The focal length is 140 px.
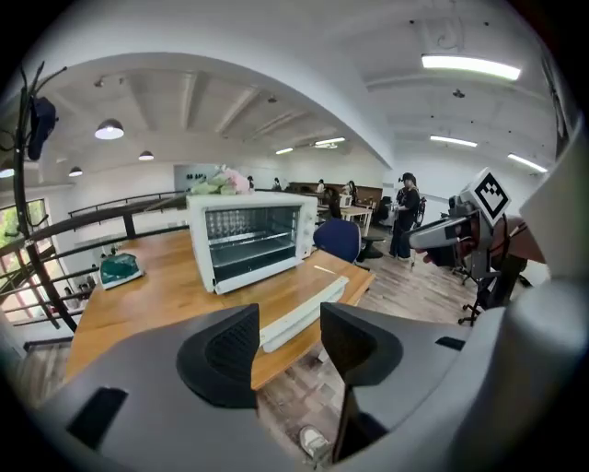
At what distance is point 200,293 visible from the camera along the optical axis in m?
0.350

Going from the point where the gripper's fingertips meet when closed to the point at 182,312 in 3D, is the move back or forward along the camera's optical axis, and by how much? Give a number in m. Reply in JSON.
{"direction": "forward", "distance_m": 0.165}

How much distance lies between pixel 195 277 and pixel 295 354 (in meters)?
0.397

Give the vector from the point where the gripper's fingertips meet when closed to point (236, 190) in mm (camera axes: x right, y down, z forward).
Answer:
(-169, -186, 266)

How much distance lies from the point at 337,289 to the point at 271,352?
0.218 metres

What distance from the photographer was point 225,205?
0.995 ft

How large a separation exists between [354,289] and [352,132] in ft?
8.410

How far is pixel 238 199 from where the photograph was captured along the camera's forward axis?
324mm

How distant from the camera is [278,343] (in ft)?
0.761

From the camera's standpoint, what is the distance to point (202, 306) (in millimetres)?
309

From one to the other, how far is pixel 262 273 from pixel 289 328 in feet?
0.751

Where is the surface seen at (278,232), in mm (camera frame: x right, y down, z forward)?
(-62, -15, 608)

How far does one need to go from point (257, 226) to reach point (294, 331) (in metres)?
0.480

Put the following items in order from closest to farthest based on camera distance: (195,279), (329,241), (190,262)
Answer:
(195,279), (190,262), (329,241)

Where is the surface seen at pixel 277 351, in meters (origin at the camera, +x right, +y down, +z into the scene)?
(-0.030, 0.229, 0.229)

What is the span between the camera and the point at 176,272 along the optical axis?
1.372 ft

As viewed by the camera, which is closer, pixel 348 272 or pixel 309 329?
pixel 309 329

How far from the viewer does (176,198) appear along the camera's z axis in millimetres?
829

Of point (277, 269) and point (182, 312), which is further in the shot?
point (277, 269)

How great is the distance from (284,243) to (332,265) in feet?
0.730

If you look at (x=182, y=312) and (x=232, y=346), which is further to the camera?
(x=182, y=312)

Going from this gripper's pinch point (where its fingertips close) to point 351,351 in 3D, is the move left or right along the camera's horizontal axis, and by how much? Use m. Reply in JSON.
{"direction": "right", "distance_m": 0.023}

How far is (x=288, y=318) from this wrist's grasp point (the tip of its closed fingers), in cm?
18.0

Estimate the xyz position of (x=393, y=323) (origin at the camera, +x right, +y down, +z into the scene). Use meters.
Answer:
(0.048, 0.041, 0.051)

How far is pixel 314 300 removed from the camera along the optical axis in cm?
30.3

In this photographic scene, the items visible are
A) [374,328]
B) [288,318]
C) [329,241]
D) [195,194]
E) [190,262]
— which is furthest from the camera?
[329,241]

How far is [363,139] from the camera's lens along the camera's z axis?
211.1 centimetres
